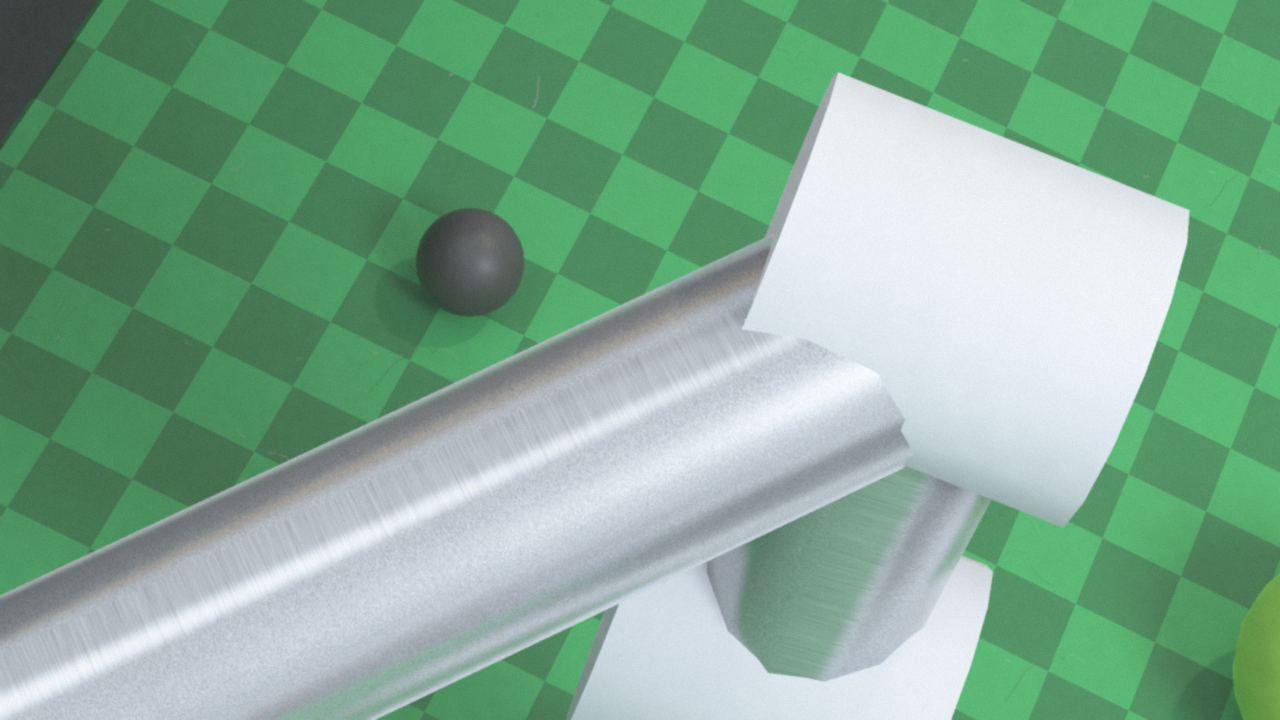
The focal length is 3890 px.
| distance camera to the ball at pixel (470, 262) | 122.4 cm |
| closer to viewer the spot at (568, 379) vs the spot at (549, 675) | the spot at (568, 379) |
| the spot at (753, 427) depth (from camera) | 86.7 cm |
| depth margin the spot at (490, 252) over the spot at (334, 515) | 36.4 cm |
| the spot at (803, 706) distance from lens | 96.0 cm |
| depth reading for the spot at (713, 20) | 134.2 cm |
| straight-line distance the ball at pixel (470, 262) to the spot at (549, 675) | 13.5 cm |
